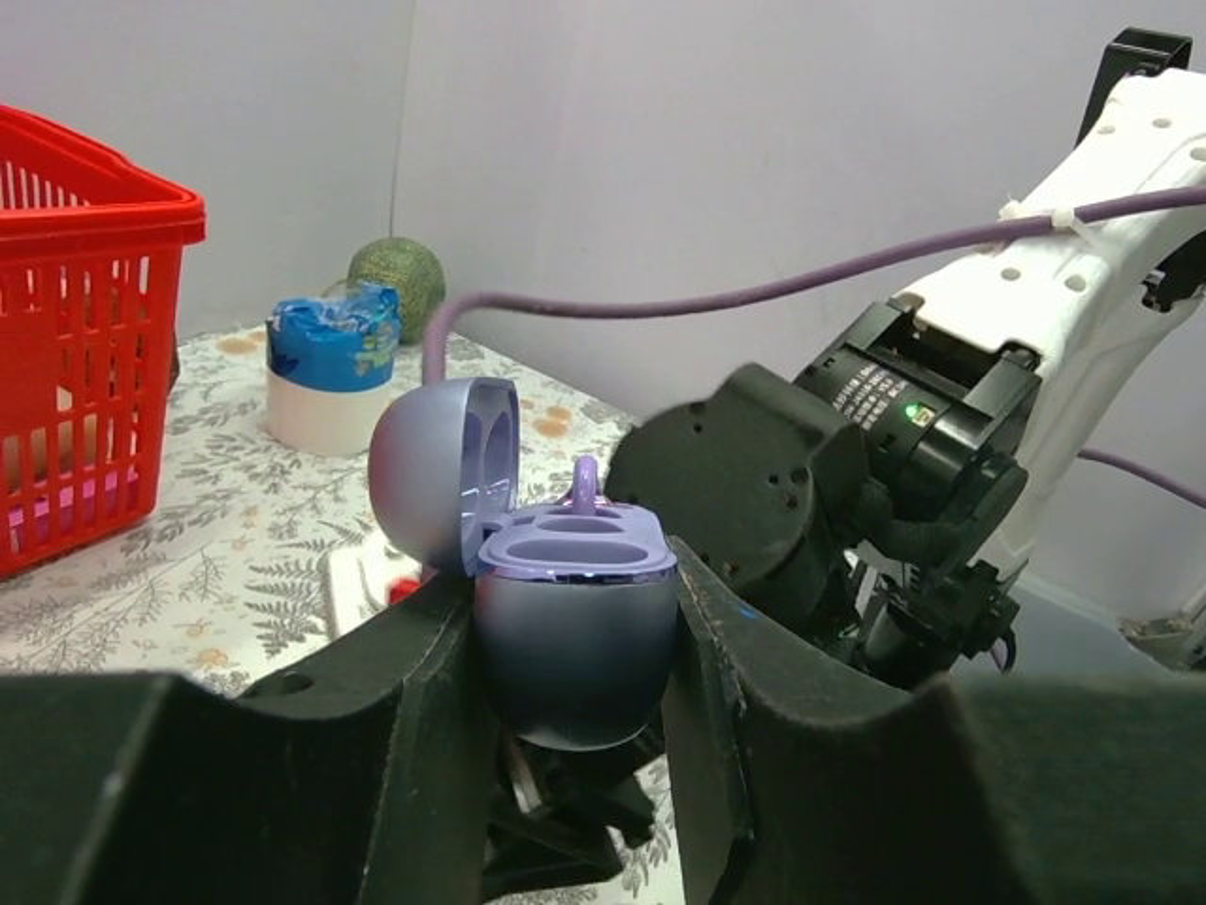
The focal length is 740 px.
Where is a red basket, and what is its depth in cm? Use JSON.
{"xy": [95, 230], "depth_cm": 38.8}
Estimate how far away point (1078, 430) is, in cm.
41.6
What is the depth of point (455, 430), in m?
0.091
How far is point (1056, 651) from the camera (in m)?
0.675
